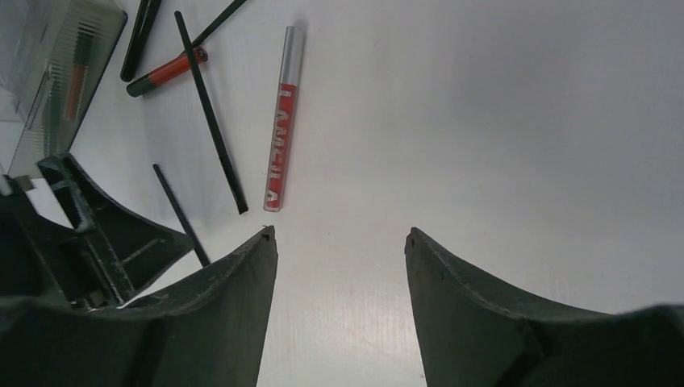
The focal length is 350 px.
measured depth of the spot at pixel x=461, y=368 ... 3.2 in
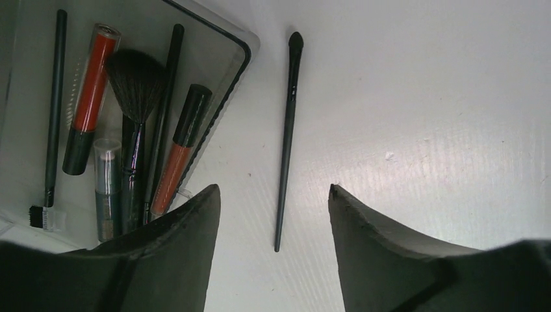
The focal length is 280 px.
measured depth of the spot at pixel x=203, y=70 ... 6.6 in
